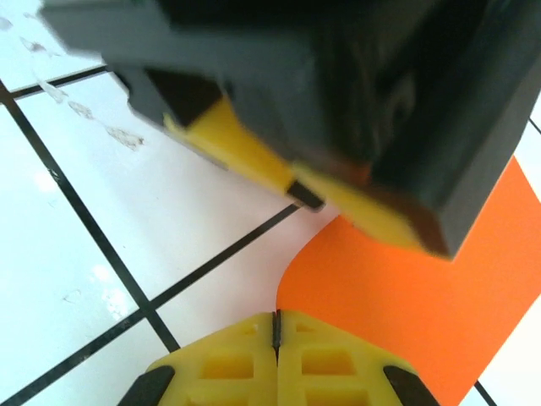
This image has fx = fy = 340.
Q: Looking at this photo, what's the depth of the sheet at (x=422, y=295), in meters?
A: 0.155
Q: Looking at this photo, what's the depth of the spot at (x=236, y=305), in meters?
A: 0.133
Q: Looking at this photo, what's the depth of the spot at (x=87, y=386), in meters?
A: 0.108
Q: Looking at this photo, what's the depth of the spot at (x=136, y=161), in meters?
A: 0.139
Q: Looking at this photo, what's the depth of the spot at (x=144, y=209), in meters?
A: 0.134
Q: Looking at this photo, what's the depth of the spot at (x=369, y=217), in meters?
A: 0.063
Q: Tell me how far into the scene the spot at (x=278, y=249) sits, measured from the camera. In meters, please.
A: 0.148
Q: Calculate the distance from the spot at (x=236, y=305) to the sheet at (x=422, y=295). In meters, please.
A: 0.088
